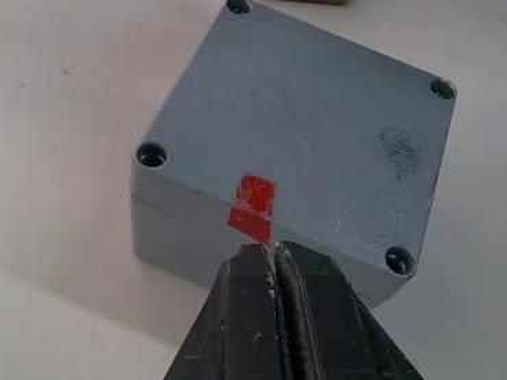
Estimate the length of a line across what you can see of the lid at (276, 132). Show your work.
Physical span ≈ 7.6 cm
Opposite edges: (171, 91), (431, 194)
Span in the image = √((431 − 171)² + (194 − 91)²) = 280 px
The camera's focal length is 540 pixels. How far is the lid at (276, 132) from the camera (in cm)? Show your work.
Depth = focal length × physical span / span in the image = 540 × 7.6 / 280 = 14.7 cm
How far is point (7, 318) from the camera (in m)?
0.168
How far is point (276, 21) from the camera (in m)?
0.169
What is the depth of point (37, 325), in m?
0.169
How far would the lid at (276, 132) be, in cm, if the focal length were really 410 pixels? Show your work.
Depth = focal length × physical span / span in the image = 410 × 7.6 / 280 = 11.1 cm
